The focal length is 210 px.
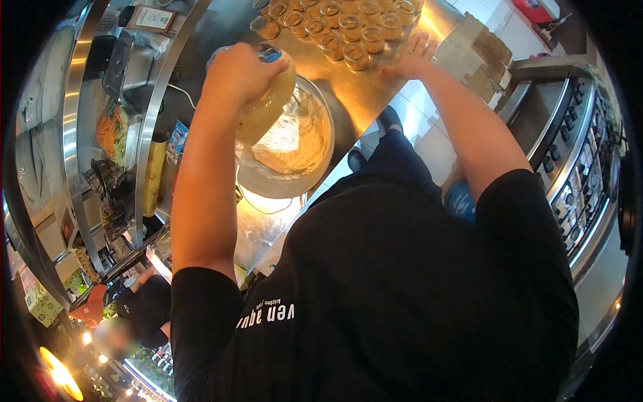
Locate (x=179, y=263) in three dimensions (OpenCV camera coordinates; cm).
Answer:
(-21.1, 9.0, 24.9)

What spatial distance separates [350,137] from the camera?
1.818 ft

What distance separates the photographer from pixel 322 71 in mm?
479

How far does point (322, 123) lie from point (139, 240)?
93.0 cm

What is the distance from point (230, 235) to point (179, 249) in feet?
0.29

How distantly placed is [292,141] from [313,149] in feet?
0.20

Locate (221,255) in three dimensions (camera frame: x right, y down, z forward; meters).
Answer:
(-0.154, 0.081, 0.290)

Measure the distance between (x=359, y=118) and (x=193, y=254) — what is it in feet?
1.62

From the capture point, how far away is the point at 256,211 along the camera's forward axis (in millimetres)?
705

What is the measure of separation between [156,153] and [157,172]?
97 mm

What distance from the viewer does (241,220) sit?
73.8cm

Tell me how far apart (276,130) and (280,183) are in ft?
0.49

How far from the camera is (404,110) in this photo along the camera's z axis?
1.11 metres

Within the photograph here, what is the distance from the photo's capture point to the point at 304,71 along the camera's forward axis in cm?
48.8

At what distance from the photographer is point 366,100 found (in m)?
0.49

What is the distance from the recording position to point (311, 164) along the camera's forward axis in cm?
55.1

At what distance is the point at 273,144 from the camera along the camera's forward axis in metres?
0.55

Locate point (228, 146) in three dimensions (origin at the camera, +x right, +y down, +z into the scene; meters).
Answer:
(-0.126, -0.079, 0.257)
